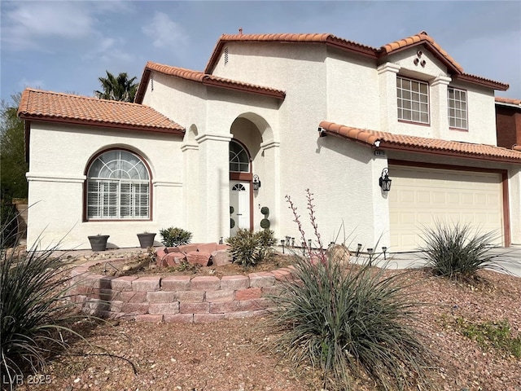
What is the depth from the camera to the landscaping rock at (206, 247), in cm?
694.1
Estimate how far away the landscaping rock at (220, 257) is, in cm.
588.7
